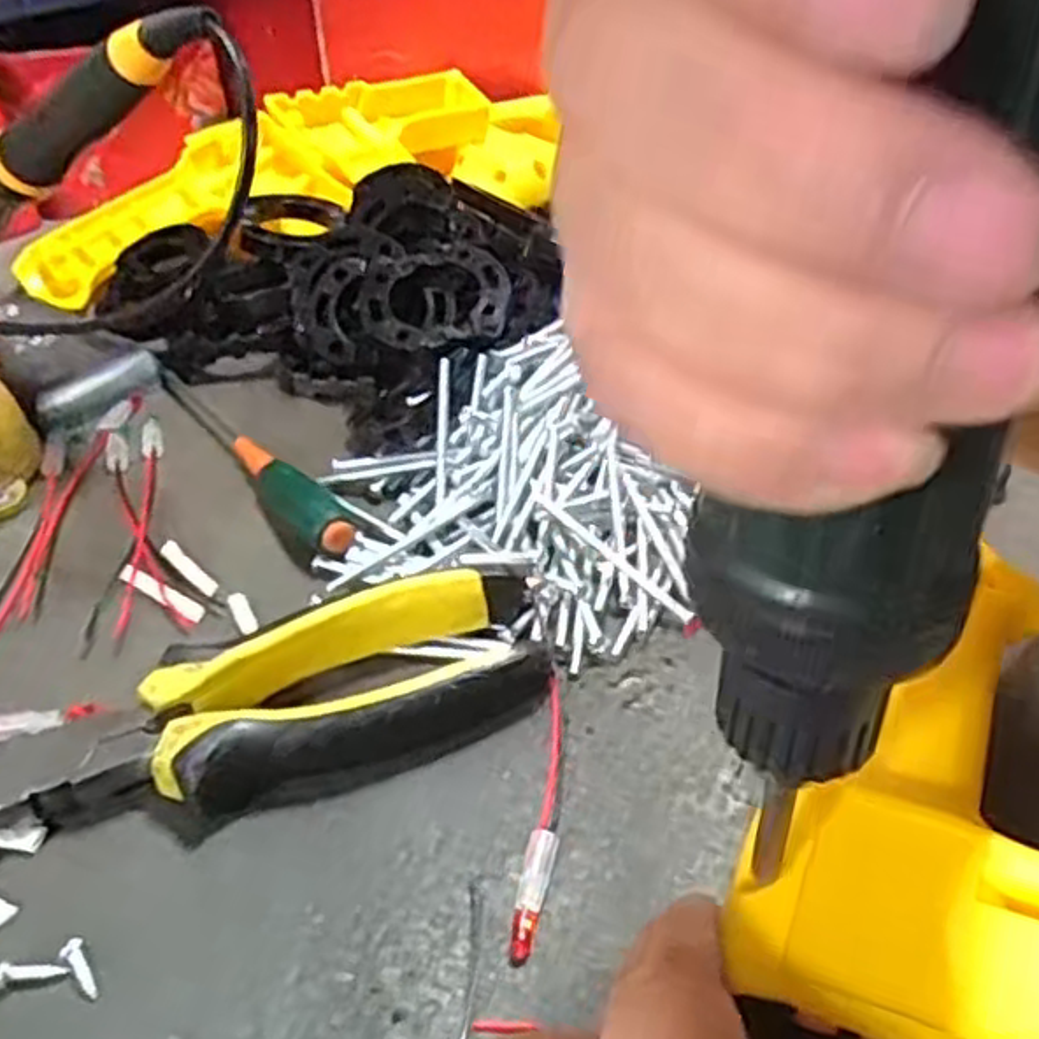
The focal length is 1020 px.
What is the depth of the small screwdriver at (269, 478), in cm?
37.1
